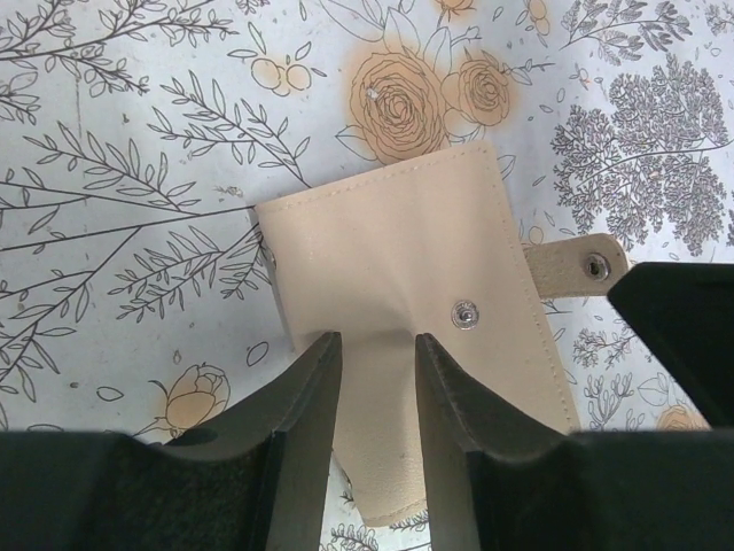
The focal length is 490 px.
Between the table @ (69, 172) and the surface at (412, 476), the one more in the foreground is the table @ (69, 172).
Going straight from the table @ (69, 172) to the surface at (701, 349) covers 0.154 m.
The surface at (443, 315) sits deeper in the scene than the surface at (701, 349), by 0.058 m.
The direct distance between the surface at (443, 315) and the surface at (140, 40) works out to 0.117 m.
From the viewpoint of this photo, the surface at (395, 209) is 0.155 m away.
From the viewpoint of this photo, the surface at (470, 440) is 0.070 m away.
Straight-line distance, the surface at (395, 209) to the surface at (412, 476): 0.089 m.
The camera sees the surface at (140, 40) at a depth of 0.135 m.
